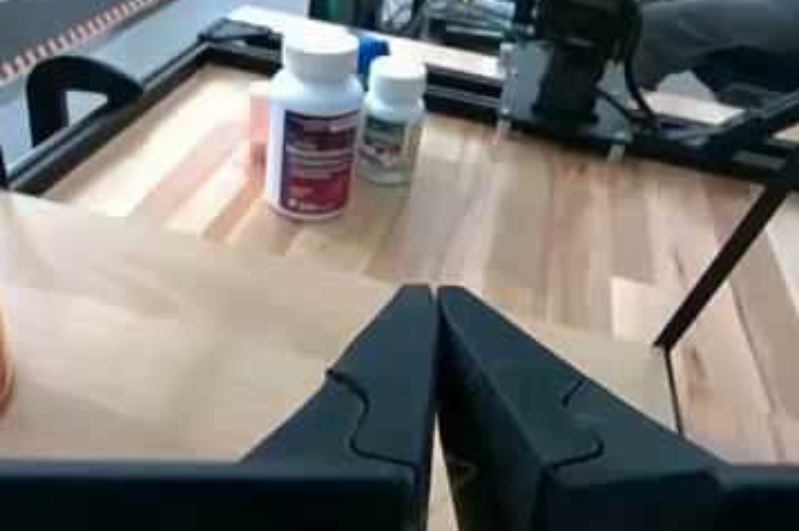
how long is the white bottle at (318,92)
13.3 cm
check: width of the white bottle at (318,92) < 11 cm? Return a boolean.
True
